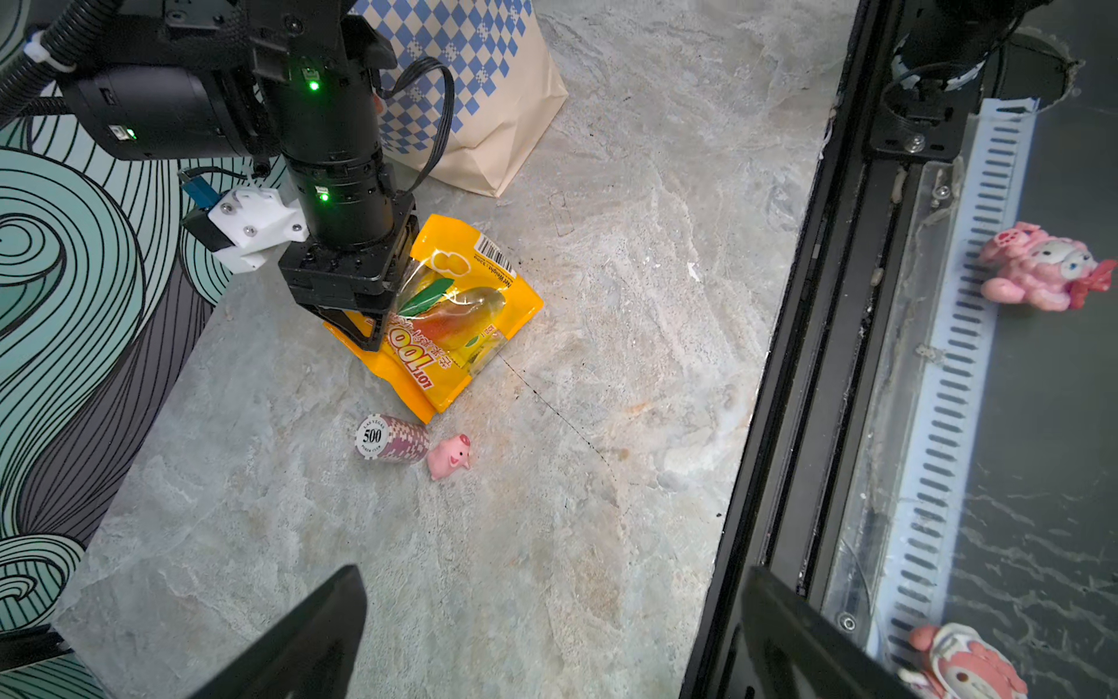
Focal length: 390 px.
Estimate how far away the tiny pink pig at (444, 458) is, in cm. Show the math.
Actual size ≈ 4.4 cm
Opposite edges: (427, 464), (470, 450)
Size in the image = √((470 − 427)² + (464 − 450)²) = 45 px
Distance from the camera = focal length × actual size / size in the image = 390 × 4.4 / 45 = 38.1 cm
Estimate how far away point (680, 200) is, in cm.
41.8
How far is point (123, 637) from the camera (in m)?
0.460
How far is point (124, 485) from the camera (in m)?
0.523
